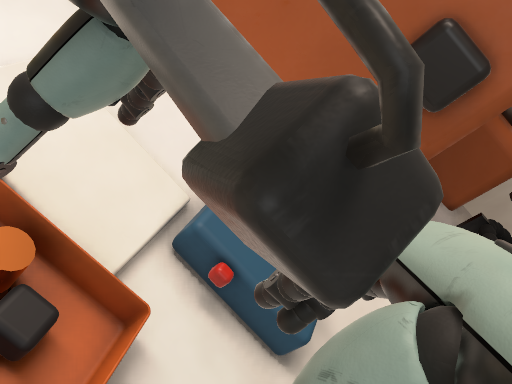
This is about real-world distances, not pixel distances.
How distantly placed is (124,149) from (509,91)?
2.322 feet

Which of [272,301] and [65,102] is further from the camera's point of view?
[272,301]

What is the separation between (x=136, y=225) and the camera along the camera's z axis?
559mm

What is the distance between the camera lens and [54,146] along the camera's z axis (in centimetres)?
54.0

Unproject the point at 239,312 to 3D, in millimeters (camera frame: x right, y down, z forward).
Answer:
(-22, 160, 599)

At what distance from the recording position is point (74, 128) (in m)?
0.58

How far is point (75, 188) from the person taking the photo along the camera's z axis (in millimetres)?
528

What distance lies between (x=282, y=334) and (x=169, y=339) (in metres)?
0.15

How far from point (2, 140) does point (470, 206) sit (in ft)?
11.17

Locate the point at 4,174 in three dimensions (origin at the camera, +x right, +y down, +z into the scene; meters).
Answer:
(-0.086, -0.006, 0.154)

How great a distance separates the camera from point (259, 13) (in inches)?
37.13

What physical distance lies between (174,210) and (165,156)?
0.11 metres

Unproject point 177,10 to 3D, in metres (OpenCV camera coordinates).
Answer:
(-0.011, -0.024, 0.061)

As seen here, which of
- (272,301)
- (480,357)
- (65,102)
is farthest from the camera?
(272,301)

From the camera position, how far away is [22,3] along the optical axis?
65.8cm

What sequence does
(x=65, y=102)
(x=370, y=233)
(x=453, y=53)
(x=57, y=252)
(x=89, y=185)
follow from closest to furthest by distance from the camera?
(x=370, y=233) → (x=65, y=102) → (x=57, y=252) → (x=89, y=185) → (x=453, y=53)

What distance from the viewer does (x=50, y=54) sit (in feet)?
0.42

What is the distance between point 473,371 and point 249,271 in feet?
1.71

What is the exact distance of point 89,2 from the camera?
108 millimetres

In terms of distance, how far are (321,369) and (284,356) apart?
1.927 feet

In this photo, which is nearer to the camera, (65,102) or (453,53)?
(65,102)

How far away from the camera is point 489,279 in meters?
0.07

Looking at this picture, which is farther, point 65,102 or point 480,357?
point 65,102
